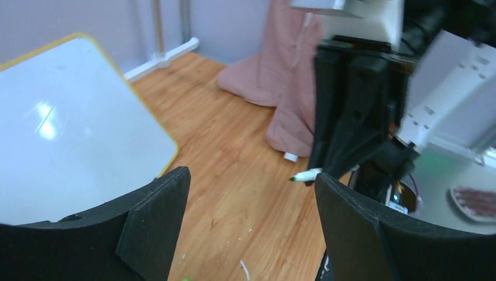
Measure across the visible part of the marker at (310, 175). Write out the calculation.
True size: about 2.7 cm
Edge pixels: (291, 181), (321, 172)
Apparent size = sqrt((321 - 291)^2 + (181 - 172)^2) = 31 px
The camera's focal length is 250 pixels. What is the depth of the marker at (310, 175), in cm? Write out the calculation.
Depth = focal length * true size / apparent size = 250 * 2.7 / 31 = 21.8 cm
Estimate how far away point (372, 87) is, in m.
0.178
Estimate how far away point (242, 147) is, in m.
0.619
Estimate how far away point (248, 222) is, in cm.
48.4
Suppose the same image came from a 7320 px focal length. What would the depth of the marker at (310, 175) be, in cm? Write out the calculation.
Depth = focal length * true size / apparent size = 7320 * 2.7 / 31 = 637.5 cm
